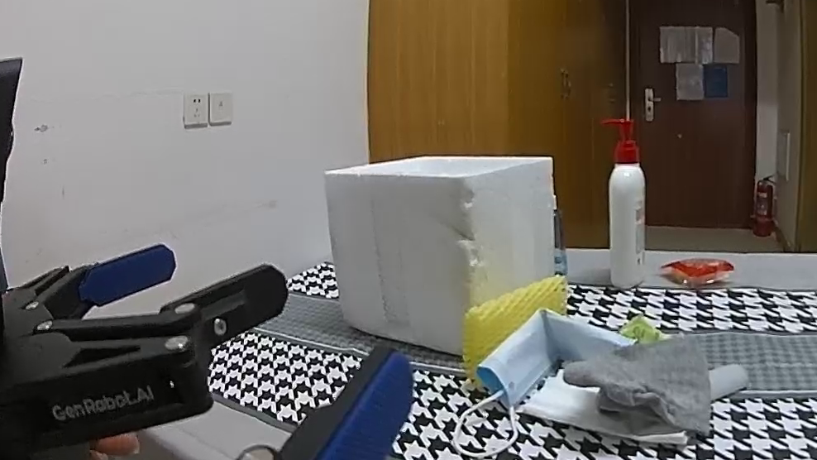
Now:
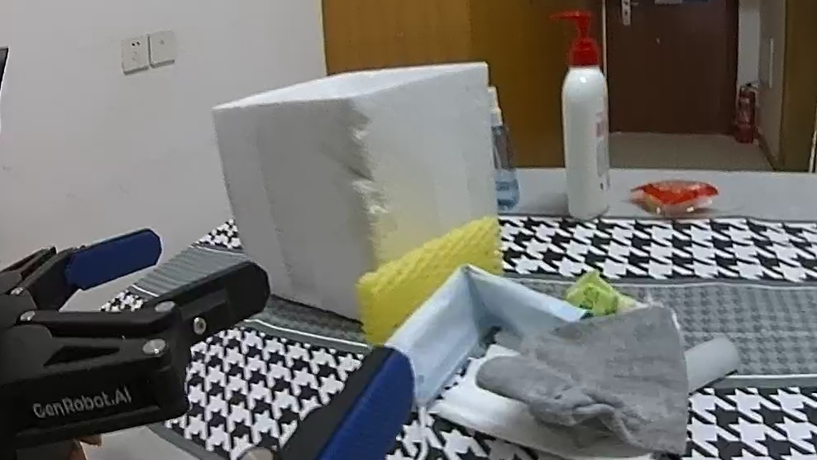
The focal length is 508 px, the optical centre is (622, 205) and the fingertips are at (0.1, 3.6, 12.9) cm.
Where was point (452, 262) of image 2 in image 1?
[533, 306]
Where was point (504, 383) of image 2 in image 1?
[587, 373]
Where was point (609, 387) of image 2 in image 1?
[655, 385]
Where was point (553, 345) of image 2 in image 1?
[613, 361]
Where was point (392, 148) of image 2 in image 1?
[487, 218]
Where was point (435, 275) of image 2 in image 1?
[521, 314]
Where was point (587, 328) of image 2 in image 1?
[638, 349]
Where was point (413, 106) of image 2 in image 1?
[503, 187]
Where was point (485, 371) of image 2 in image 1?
[570, 371]
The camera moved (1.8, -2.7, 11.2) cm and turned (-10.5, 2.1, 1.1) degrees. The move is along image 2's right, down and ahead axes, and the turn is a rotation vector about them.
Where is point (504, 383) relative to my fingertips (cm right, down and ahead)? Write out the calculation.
Match in image 1: (587, 373)
Lens distortion: small
Without the rotation = (587, 373) rotated by (10.5, -2.1, -1.1) degrees = (572, 276)
Disparity in y = 276 - 383 = -107 px
Pixels from centre = 276 - 205 = 71 px
Depth = (focal length * move down - pixels from centre * move ahead) / disparity = (508 * (-2.7) - 71 * 11.2) / (-107) = (-1371.6 - 795.2) / (-107) = -2166.8 / (-107) = 20.3 cm
Right of the camera ~ -5.0 cm
Down from the camera ~ 7.5 cm
From the fingertips = (right, down, depth) - fingertips = (-5.0, 7.5, 20.3) - (0.1, 3.6, 12.9) = (-5.1, 3.9, 7.4) cm
Between the fingers? no
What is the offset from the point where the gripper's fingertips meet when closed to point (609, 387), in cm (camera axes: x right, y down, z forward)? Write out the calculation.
Match in image 1: (655, 385)
Lens distortion: small
Without the rotation = (655, 385) rotated by (10.5, -2.1, -1.1) degrees = (638, 285)
Disparity in y = 285 - 387 = -102 px
Pixels from centre = 285 - 205 = 80 px
Depth = (focal length * move down - pixels from centre * move ahead) / disparity = (508 * (-2.7) - 80 * 11.2) / (-102) = (-1371.6 - 896) / (-102) = -2267.6 / (-102) = 22.2 cm
Right of the camera ~ -0.6 cm
Down from the camera ~ 8.3 cm
From the fingertips = (right, down, depth) - fingertips = (-0.6, 8.3, 22.2) - (0.1, 3.6, 12.9) = (-0.7, 4.7, 9.3) cm
Between the fingers? no
